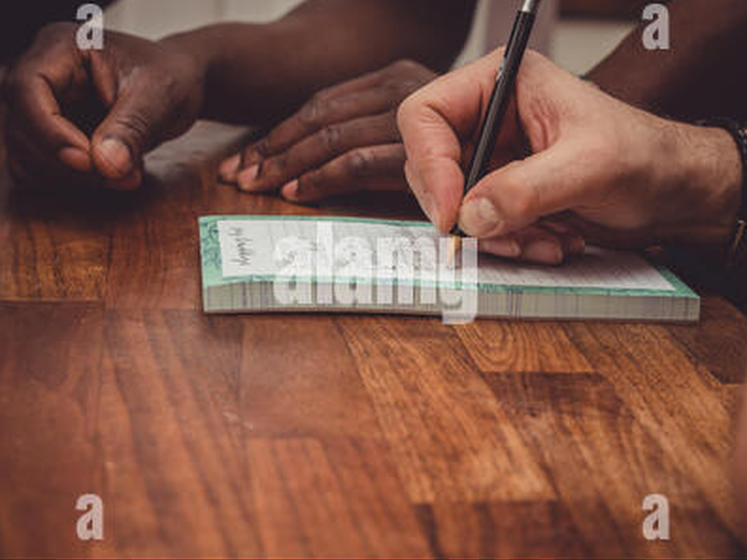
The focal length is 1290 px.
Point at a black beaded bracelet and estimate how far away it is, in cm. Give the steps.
Position in the image: (746, 187)
Opposite edges: (736, 121), (736, 261)
Apparent span = 261 - 121 = 140 px
Actual span ≈ 5.9 cm
Distance from the camera = focal length · actual span / apparent span = 1290 · 5.9 / 140 = 54.4 cm
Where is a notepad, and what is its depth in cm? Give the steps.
Position in the image: (419, 274)
Opposite edges: (204, 259), (698, 300)
Apparent span = √((698 - 204)² + (300 - 259)²) = 496 px
Actual span ≈ 19.6 cm
Distance from the camera = focal length · actual span / apparent span = 1290 · 19.6 / 496 = 51.0 cm
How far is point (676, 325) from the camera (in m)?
0.51
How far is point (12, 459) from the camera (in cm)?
40.2
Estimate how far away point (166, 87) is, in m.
0.63
